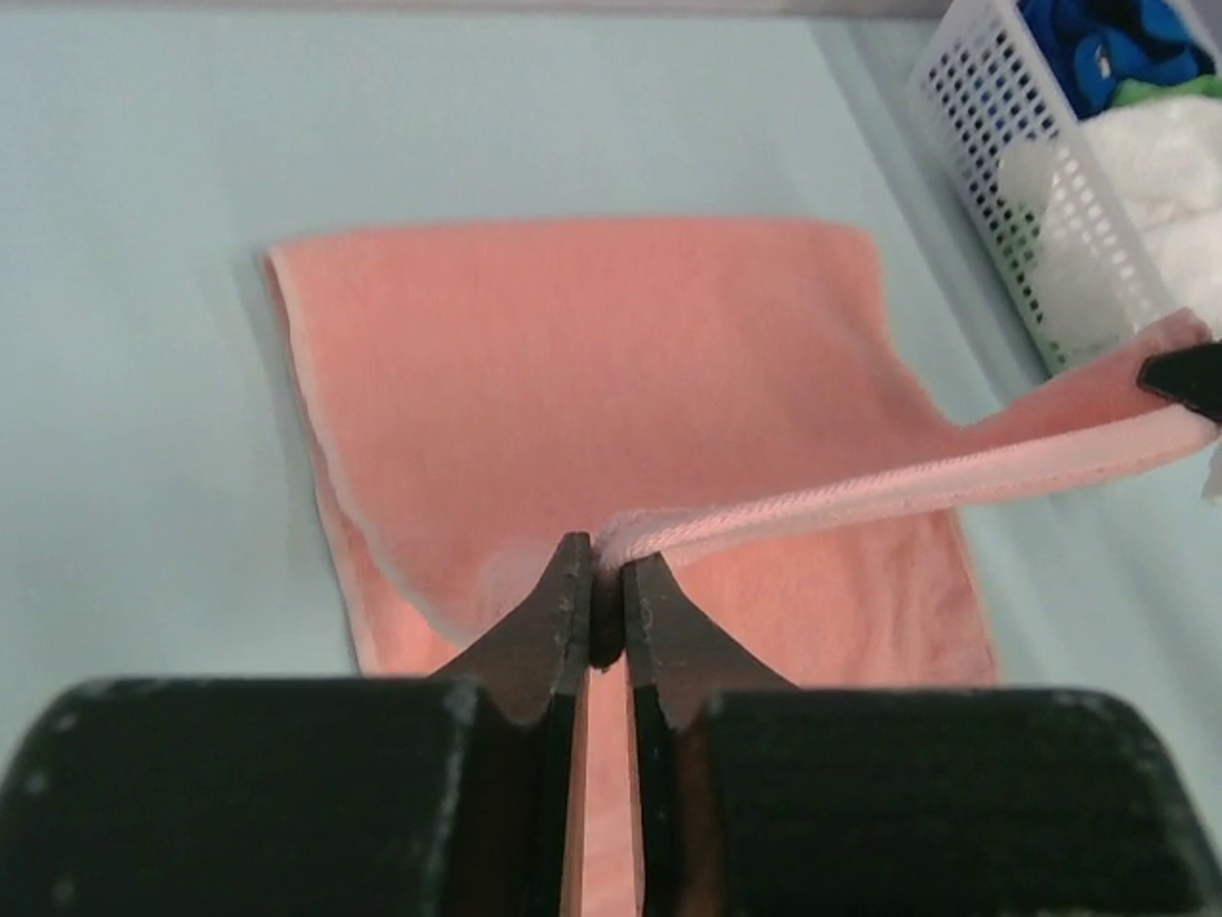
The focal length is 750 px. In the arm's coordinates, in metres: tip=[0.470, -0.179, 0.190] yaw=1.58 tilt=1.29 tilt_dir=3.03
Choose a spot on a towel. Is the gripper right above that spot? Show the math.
Towel: pixel (573, 363)
Going straight down, the gripper lands at: (445, 658)
Gap right in the picture ≈ 0.047 m
Gap up in the picture ≈ 0.137 m
Picture right, in the arm's axes = (cos(yaw), sin(yaw)) = (cos(1.58), sin(1.58)) = (-0.009, 1.000)
Picture up, in the arm's axes = (-sin(yaw), cos(yaw)) = (-1.000, -0.009)
Move = gap right × picture right + gap up × picture up = 0.047 × (-0.009, 1.000) + 0.137 × (-1.000, -0.009) = (-0.137, 0.046) m
New position = tip + move = (0.470, -0.179) + (-0.137, 0.046) = (0.333, -0.133) m
Length of the move = √((-0.137)² + 0.046²) = 0.145 m
Lined up (within 0.02 m)? 0.145 ≥ 0.02, so no
